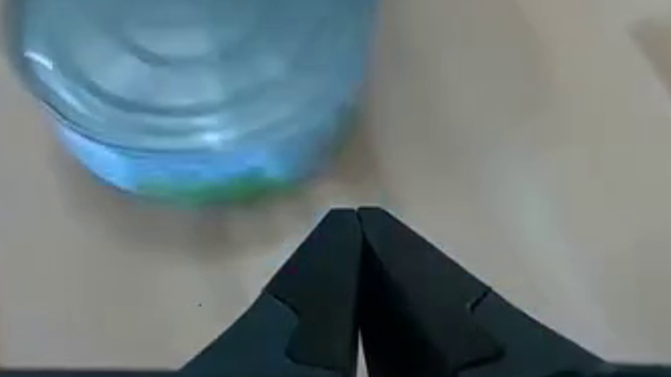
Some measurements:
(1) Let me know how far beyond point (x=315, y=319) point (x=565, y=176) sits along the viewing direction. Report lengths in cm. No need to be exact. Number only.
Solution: 10
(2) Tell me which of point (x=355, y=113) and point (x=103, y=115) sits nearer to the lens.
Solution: point (x=103, y=115)
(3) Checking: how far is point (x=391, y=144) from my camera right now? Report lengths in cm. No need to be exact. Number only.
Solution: 17
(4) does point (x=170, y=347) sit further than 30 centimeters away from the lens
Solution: No
